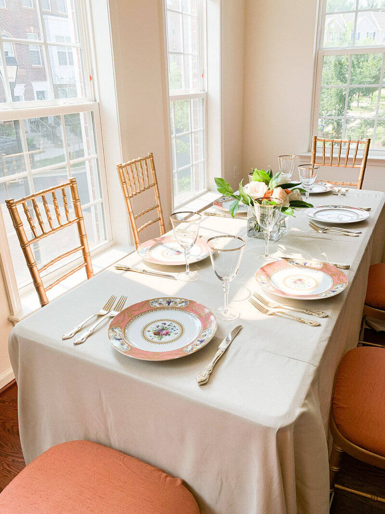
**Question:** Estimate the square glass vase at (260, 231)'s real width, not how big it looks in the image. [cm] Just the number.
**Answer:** 10.7

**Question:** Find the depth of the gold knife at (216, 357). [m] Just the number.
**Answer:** 1.413

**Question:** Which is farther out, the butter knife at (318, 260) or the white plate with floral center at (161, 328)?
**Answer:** butter knife

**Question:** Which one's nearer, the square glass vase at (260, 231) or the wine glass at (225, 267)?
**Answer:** wine glass

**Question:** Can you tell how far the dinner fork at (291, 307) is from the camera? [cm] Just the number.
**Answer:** 162.3

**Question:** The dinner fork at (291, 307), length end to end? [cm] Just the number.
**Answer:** 20.6

